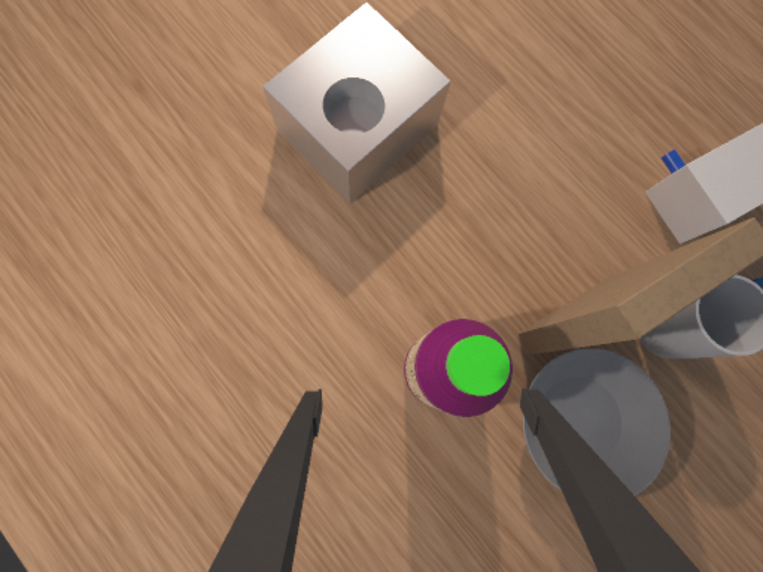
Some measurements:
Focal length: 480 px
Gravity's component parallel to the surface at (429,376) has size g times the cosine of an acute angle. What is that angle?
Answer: 33 degrees
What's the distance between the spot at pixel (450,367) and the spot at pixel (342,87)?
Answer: 21.9 cm
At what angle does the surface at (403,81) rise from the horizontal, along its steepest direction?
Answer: 0 degrees
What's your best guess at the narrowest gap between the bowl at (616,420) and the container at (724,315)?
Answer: 2.6 cm
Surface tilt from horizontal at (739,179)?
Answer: 0 degrees
